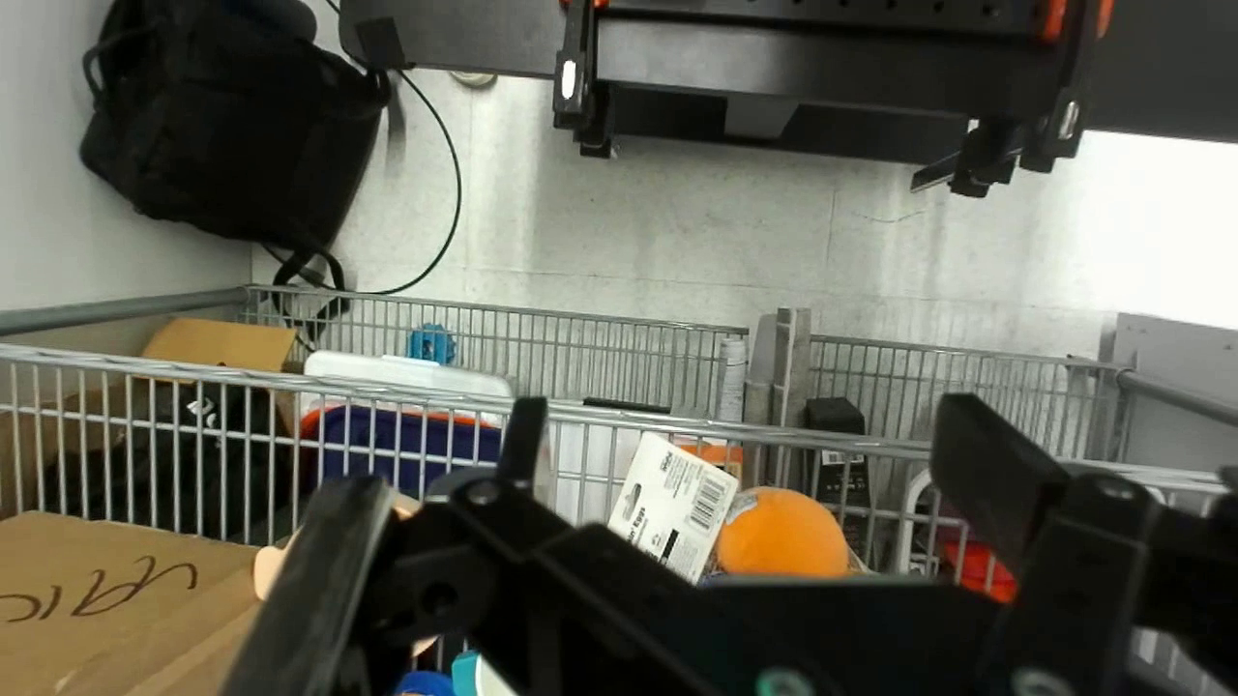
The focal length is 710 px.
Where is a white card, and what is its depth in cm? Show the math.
Location: (677, 496)
Edge pixels: (622, 486), (719, 528)
Size in the image = sqrt((719 - 622)^2 + (528 - 486)^2) = 106 px
Physical size ≈ 7.5 cm
Distance = focal length * physical size / size in the image = 710 * 7.5 / 106 = 50.2 cm
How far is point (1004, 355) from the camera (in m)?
1.033
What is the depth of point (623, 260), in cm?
119.4
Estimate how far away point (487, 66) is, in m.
0.442
